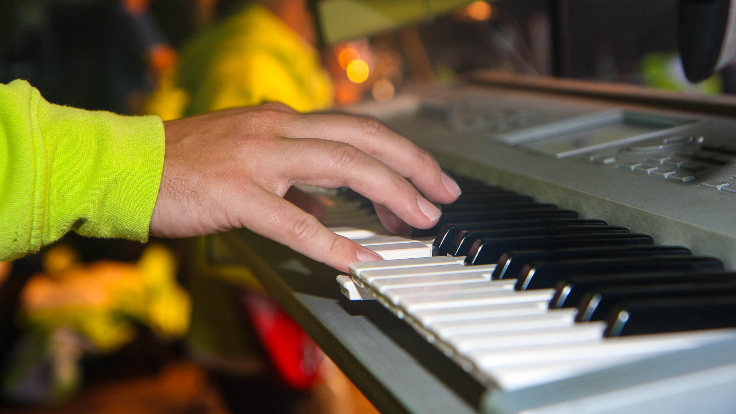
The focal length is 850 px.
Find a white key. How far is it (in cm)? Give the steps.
Pixel: (528, 337)
Edge pixels: (447, 341), (605, 329)
Span in pixels = √((605 - 447)² + (341 - 329)²) = 158 px
Real span ≈ 5.2 cm
Depth = focal length · real span / span in pixels = 850 · 5.2 / 158 = 28.0 cm
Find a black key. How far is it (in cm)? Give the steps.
Pixel: (608, 266)
Edge pixels: (519, 275), (720, 261)
Span in pixels = √((720 - 519)² + (275 - 261)²) = 201 px
Real span ≈ 7.7 cm
Depth = focal length · real span / span in pixels = 850 · 7.7 / 201 = 32.6 cm
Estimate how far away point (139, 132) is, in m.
0.404
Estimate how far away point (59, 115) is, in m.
0.398
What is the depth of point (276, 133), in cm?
41.2
